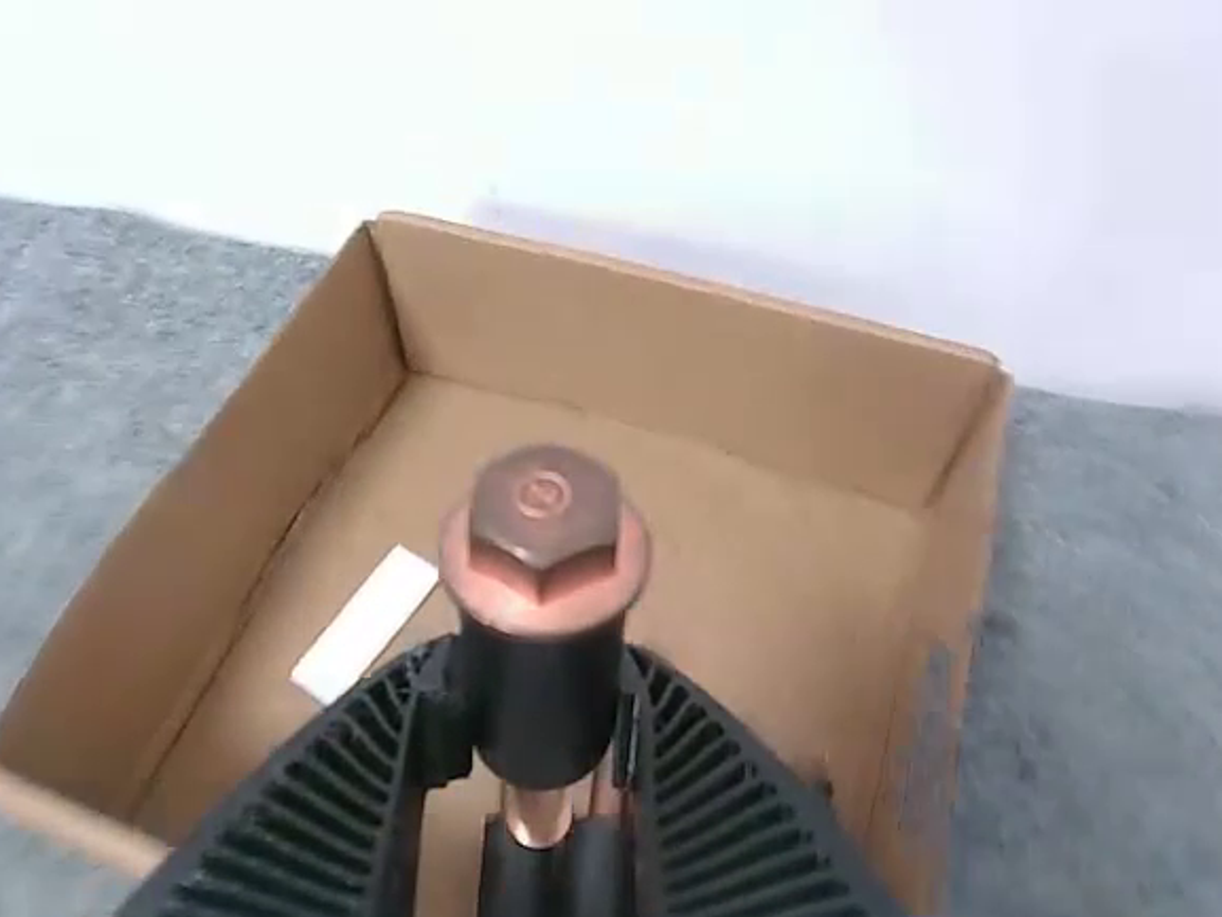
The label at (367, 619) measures 1.7 centimetres across.
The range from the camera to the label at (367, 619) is 28.2 centimetres.
